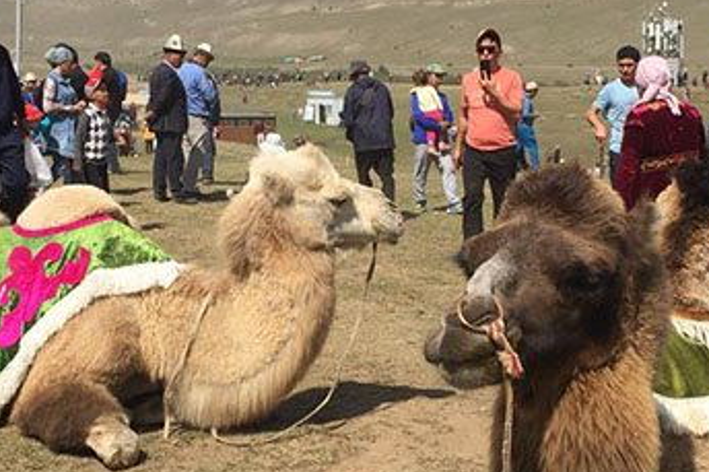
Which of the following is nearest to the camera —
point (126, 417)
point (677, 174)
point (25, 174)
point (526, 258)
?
point (526, 258)

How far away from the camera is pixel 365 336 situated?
9765 mm

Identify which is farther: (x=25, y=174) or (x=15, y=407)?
(x=25, y=174)

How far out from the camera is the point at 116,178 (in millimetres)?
21748

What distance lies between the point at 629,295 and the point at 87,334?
3.99 meters

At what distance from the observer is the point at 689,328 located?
4.48m

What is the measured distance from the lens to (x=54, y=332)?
271 inches

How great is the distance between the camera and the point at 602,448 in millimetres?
3413

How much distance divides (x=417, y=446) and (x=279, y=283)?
1187 millimetres

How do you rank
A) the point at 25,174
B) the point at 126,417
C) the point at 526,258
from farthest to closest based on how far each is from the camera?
the point at 25,174 → the point at 126,417 → the point at 526,258

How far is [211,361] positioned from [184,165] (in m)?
11.4

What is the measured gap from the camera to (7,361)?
6.97 metres

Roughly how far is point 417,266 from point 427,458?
6.48 m

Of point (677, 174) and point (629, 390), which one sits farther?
point (677, 174)

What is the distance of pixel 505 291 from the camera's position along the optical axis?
327 cm

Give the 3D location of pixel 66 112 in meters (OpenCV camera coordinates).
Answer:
(-3.60, -1.54, 16.03)

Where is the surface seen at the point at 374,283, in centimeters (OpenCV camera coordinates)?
(19, 46, 1198)

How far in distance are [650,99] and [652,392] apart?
489 centimetres

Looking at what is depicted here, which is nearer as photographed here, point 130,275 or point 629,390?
point 629,390

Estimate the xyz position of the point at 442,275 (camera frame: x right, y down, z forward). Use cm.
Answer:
(89, 40, 1266)

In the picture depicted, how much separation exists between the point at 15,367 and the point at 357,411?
80.4 inches

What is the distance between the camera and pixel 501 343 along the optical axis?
3173mm

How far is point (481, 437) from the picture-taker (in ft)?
23.2
